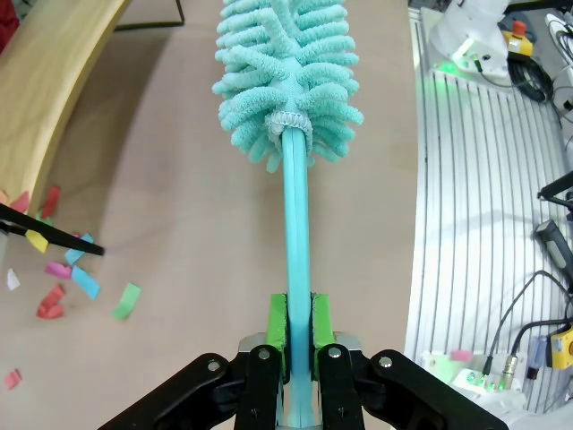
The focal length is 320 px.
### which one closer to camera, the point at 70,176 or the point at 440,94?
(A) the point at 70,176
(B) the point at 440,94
A

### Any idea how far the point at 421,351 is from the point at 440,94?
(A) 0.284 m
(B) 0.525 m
B

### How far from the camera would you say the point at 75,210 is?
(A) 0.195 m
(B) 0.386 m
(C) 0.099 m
B

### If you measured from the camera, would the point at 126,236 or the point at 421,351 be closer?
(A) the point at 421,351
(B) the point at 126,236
B

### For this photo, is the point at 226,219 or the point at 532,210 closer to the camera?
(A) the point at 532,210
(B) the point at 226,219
B

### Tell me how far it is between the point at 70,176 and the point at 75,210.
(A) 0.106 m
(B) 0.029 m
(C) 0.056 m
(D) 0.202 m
C

